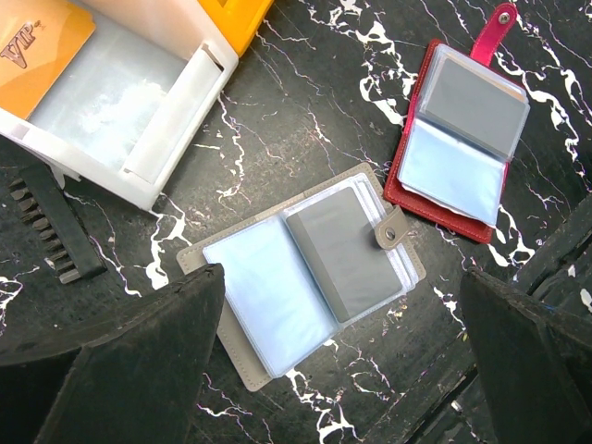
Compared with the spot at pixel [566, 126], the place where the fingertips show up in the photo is lower.
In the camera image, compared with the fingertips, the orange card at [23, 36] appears higher.
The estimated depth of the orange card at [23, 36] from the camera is 25 cm.
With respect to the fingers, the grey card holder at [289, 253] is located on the left.
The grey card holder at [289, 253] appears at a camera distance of 28 cm.
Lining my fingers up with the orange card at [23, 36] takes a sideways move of 20 cm left.
